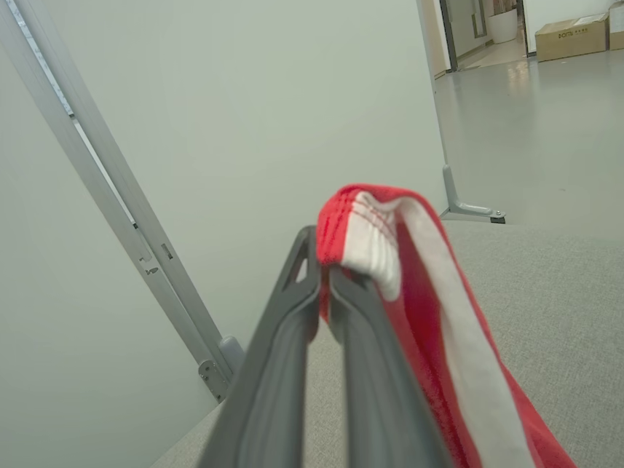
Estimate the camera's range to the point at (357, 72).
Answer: 36.9 inches.
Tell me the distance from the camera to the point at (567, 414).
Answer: 12.9 inches.
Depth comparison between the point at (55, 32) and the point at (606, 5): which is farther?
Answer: The point at (606, 5).
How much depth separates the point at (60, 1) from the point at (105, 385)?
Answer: 4.9 inches.
